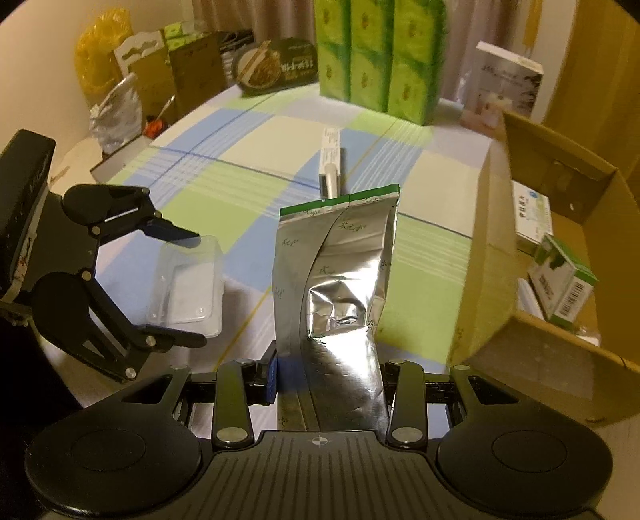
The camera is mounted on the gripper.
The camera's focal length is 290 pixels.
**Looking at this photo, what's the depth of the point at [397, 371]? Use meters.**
0.092

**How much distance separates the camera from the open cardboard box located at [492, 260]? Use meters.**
0.202

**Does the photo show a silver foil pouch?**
Yes

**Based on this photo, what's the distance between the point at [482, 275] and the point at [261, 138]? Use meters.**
0.403

